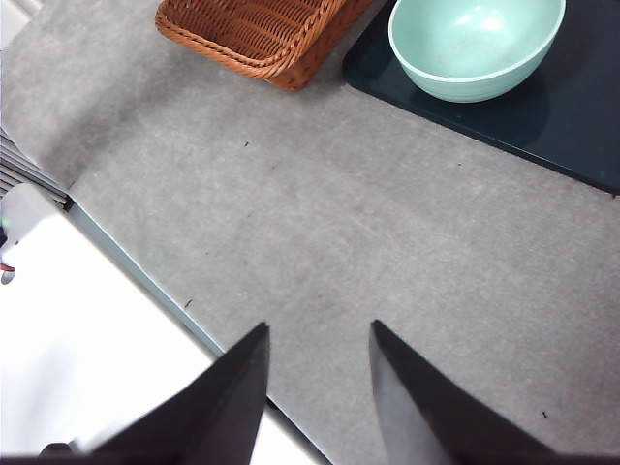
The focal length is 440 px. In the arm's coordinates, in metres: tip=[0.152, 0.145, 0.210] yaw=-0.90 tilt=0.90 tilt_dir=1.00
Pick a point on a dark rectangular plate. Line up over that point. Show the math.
Dark rectangular plate: pixel (558, 121)
Going straight down, the gripper lands at: (427, 402)
Gap right in the image ≈ 0.116 m
Gap up in the image ≈ 0.189 m
Image right, in the arm's axes = (cos(yaw), sin(yaw)) = (cos(-0.90), sin(-0.90)) = (0.622, -0.783)
Image up, in the arm's axes = (-sin(yaw), cos(yaw)) = (0.783, 0.622)
Move = gap right · image right + gap up · image up = 0.116 · (0.622, -0.783) + 0.189 · (0.783, 0.622) = (0.220, 0.027) m
New position = tip + move = (0.152, 0.145) + (0.220, 0.027) = (0.372, 0.172) m
Distance to move = √(0.220² + 0.027²) = 0.222 m
Lined up already (within 0.02 m)? 0.222 ≥ 0.02, so no
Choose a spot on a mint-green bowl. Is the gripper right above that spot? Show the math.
Mint-green bowl: pixel (466, 50)
Going straight down, the gripper lands at: (427, 402)
Gap right in the image ≈ 0.064 m
Gap up in the image ≈ 0.276 m
Image right, in the arm's axes = (cos(yaw), sin(yaw)) = (cos(-0.90), sin(-0.90)) = (0.622, -0.783)
Image up, in the arm's axes = (-sin(yaw), cos(yaw)) = (0.783, 0.622)
Move = gap right · image right + gap up · image up = 0.064 · (0.622, -0.783) + 0.276 · (0.783, 0.622) = (0.256, 0.122) m
New position = tip + move = (0.152, 0.145) + (0.256, 0.122) = (0.408, 0.267) m
Distance to move = √(0.256² + 0.122²) = 0.284 m
Lined up (within 0.02 m)? 0.284 ≥ 0.02, so no
